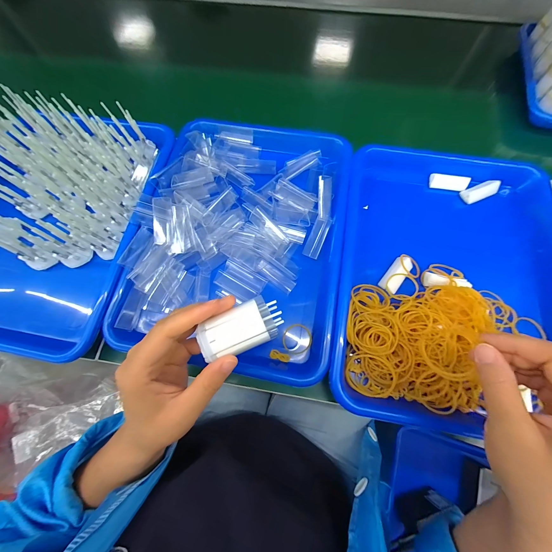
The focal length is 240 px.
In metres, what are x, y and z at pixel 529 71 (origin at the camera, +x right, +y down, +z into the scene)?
(0.407, -0.327, 0.382)

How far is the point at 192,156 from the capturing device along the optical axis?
0.32 m

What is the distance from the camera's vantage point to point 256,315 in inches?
7.71

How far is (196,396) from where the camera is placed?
178mm

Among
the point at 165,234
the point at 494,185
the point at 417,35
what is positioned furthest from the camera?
the point at 417,35

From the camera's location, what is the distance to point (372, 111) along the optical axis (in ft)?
4.53

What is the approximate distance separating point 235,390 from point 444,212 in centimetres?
41.5

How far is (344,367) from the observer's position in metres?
0.25

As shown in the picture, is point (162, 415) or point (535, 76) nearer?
point (162, 415)

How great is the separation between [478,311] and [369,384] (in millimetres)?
134

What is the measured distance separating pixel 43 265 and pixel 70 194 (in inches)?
3.94

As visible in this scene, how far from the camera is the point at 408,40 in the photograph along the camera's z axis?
3.954ft

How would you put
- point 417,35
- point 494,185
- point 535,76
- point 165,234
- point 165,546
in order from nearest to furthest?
point 165,546 → point 165,234 → point 494,185 → point 535,76 → point 417,35

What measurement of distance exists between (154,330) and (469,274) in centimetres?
38.1

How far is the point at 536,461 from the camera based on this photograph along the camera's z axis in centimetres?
14.0

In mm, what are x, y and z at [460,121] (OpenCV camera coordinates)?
(869, -727, 1122)

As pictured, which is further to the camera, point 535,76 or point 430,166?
point 535,76

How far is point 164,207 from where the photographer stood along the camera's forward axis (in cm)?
28.8

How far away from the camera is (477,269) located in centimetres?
31.8

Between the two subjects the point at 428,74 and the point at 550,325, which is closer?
the point at 550,325

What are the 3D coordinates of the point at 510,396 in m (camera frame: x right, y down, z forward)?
(0.157, 0.081, 0.159)

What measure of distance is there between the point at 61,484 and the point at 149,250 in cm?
22.8

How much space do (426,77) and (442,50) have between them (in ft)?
0.39
